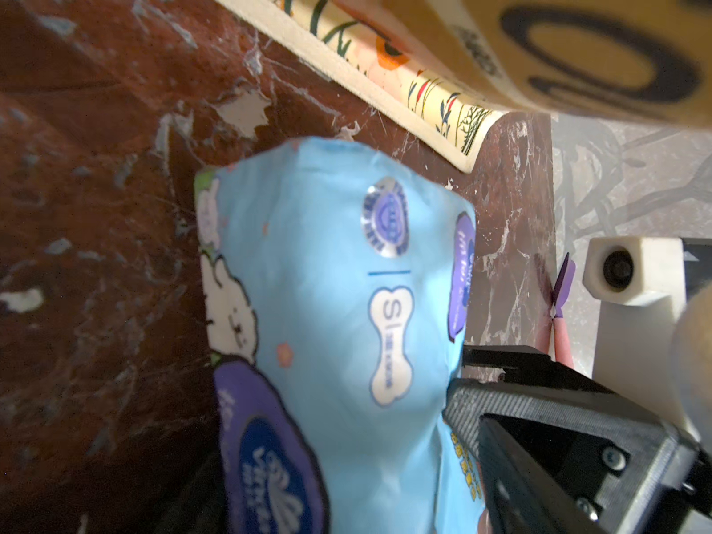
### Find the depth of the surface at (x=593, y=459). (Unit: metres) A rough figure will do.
Around 0.11 m.

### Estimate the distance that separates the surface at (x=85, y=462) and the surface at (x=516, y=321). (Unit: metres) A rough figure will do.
approx 0.37 m

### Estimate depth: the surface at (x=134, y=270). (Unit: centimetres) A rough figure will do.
It's roughly 8 cm from the lens.

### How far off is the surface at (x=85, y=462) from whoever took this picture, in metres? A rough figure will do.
Close to 0.08 m.

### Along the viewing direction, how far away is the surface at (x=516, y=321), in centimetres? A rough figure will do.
I'd say 34 cm.

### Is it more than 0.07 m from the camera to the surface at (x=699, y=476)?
Yes

